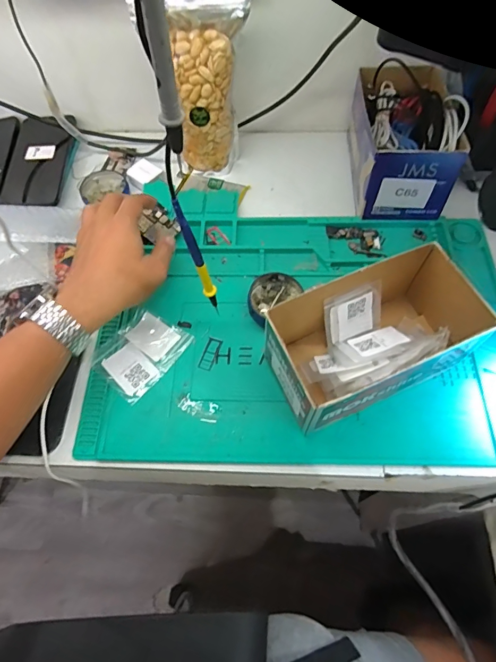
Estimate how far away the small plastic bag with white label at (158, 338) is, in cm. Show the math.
Edge pixels: (138, 320), (179, 356)
Physical span ≈ 6.0 cm
Span in the image = √((179 − 138)² + (356 − 320)²) = 55 px
Focal length ≈ 420 px
Depth = focal length × physical span / span in the image = 420 × 6.0 / 55 = 45.8 cm
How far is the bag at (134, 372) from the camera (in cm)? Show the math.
Edge pixels: (114, 352), (146, 392)
Physical span ≈ 5.4 cm
Span in the image = √((146 − 114)² + (392 − 352)²) = 51 px
Depth = focal length × physical span / span in the image = 420 × 5.4 / 51 = 44.5 cm
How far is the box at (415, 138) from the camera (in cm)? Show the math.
Edge pixels: (394, 57), (394, 219)
Physical span ≈ 20.0 cm
Span in the image = 219 − 57 = 162 px
Depth = focal length × physical span / span in the image = 420 × 20.0 / 162 = 51.9 cm
